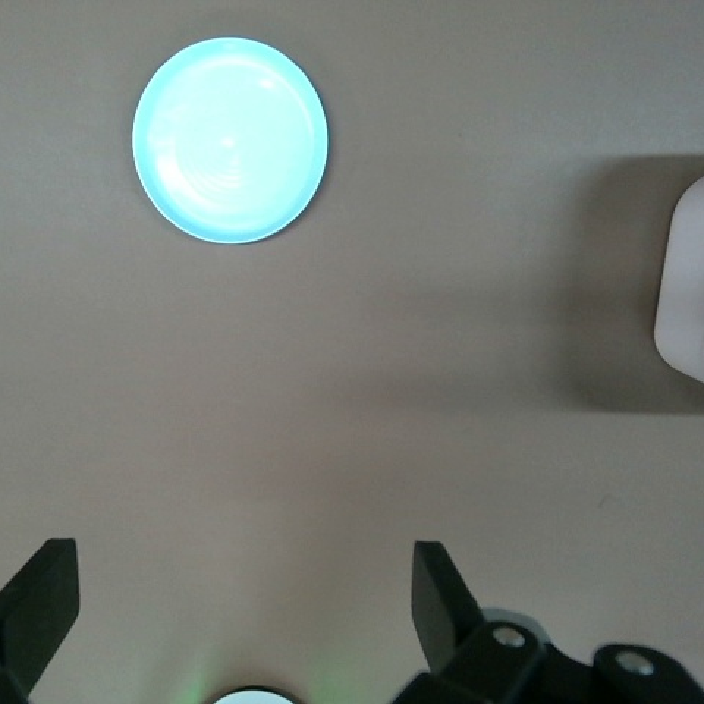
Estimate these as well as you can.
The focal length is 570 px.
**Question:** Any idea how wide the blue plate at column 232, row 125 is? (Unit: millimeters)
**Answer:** about 185 mm

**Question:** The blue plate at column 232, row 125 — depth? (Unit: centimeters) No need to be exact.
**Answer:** about 54 cm

